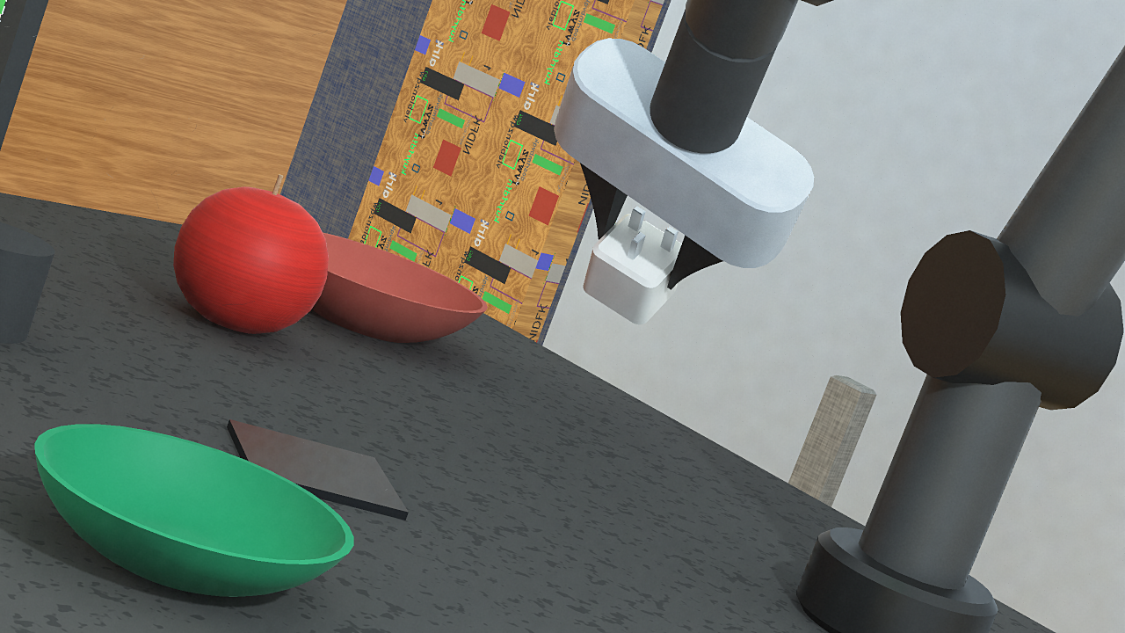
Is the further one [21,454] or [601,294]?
[601,294]

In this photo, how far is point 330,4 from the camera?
58.16 inches

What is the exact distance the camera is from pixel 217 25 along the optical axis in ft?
4.65

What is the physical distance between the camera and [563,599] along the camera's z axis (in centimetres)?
83.4

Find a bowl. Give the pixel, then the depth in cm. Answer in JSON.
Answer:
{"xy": [188, 510], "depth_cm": 75.1}

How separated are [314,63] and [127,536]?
86.1cm

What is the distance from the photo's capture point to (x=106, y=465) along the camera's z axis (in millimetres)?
741

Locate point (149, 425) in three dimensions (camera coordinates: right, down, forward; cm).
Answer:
(-16.6, 4.4, 85.7)

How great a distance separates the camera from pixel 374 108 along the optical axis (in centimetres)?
313.0

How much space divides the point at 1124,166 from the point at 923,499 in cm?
16.6

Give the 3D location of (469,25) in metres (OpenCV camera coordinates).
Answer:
(-0.117, -0.367, 2.677)

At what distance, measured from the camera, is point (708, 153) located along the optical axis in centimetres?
108.3

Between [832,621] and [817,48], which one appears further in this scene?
[817,48]

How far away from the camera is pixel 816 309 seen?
4.65m

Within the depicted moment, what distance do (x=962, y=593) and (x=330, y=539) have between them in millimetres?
325

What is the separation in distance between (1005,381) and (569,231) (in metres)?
1.69

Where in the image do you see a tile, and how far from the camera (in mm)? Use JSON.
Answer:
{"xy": [320, 469], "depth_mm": 872}

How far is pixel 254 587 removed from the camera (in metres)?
0.68
